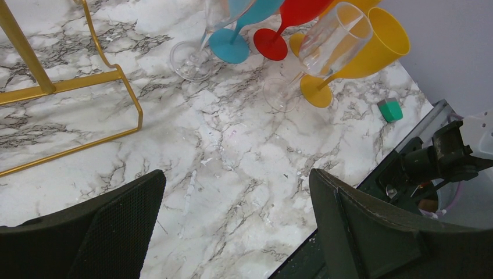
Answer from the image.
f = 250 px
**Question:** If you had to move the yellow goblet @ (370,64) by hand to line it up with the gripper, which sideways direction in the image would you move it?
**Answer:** left

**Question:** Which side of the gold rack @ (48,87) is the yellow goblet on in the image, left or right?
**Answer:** right

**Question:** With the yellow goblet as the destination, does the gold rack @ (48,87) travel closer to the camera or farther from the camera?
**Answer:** farther

